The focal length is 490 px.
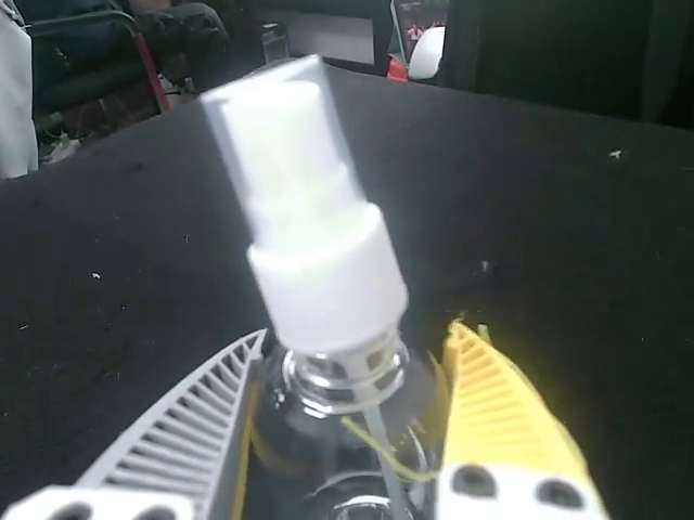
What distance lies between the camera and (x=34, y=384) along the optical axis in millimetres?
213

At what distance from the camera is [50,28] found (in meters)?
1.444

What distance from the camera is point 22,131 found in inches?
57.15

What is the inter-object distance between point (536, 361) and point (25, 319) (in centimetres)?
23.9

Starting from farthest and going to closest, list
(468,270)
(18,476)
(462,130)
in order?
(462,130) → (468,270) → (18,476)

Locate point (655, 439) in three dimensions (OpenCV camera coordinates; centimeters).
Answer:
(11.6, 6.7, 17.9)

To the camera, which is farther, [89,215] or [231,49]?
[231,49]

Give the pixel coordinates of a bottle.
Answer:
(338, 382)

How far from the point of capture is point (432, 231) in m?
0.277

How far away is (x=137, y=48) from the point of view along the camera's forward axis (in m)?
1.601

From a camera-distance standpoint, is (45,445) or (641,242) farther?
(641,242)

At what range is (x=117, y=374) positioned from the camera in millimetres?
215

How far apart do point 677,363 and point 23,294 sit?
307 mm

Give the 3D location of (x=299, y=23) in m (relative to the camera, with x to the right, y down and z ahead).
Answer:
(-0.142, -0.956, 2.052)

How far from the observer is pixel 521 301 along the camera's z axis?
0.764ft

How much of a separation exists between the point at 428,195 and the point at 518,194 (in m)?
0.053

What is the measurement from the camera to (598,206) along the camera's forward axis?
28.4 centimetres

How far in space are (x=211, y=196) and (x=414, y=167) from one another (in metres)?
0.134
